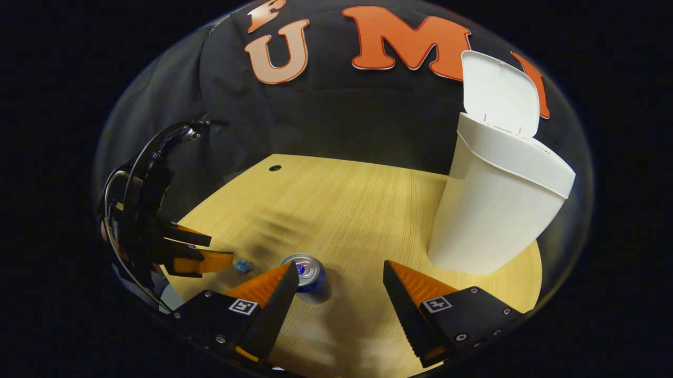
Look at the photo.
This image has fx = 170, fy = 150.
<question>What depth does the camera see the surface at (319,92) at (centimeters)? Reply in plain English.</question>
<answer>44.0 centimeters.</answer>
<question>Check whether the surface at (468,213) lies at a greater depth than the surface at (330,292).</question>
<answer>no</answer>
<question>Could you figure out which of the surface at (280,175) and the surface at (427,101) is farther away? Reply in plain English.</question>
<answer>That's the surface at (280,175).</answer>
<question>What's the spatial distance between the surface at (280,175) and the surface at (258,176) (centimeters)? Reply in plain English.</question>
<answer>10.7 centimeters or so.</answer>
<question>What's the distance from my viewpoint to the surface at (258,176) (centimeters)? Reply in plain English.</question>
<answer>64.2 centimeters from the camera.</answer>
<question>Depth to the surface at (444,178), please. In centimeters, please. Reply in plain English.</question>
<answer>52.2 centimeters.</answer>
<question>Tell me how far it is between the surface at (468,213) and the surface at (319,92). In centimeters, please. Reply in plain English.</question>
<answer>Best guess: 53.2 centimeters.</answer>
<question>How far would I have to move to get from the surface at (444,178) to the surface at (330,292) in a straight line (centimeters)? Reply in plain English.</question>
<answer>roughly 55.0 centimeters</answer>
